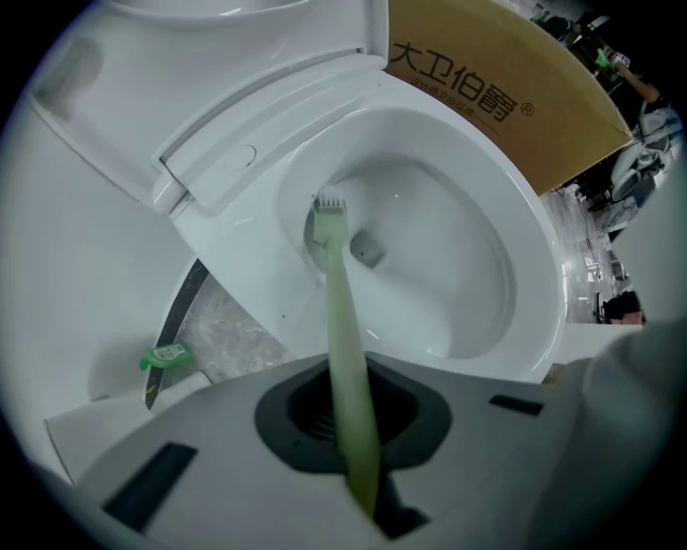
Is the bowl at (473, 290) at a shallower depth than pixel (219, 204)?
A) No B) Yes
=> A) No
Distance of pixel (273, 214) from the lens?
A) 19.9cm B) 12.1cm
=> B) 12.1cm
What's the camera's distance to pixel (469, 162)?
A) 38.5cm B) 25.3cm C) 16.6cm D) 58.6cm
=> C) 16.6cm
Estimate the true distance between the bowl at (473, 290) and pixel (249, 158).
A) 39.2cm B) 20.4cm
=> A) 39.2cm
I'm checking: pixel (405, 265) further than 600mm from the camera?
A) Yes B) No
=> B) No
